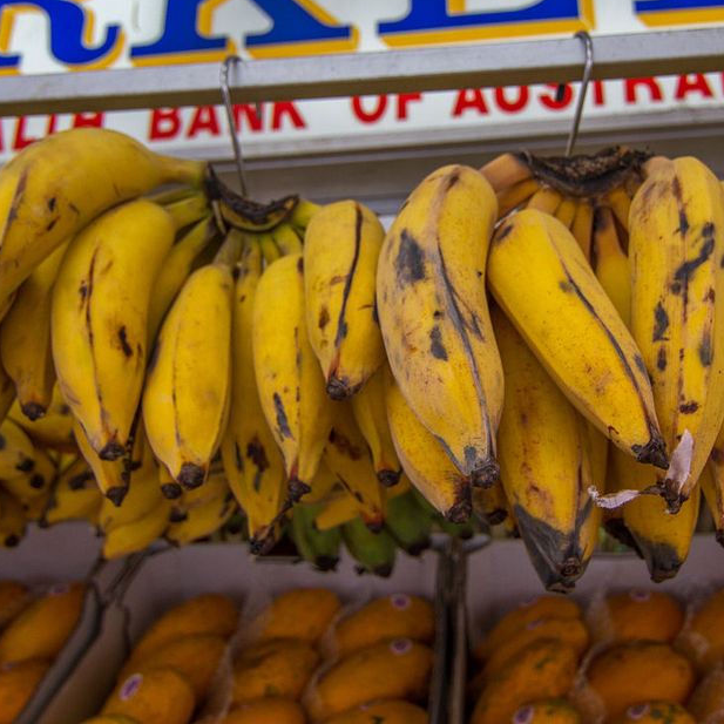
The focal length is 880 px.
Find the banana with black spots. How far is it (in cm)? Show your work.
Position in the image: (683, 304)
Opposite edges: (677, 160), (690, 494)
Apparent span = √((690 − 677)² + (494 − 160)²) = 334 px
Actual span ≈ 14.2 cm
Depth = focal length × actual span ÷ apparent span = 880 × 14.2 ÷ 334 = 37.4 cm
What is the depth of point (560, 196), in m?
0.487
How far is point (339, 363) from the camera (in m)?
0.381
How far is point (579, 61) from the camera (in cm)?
48.7
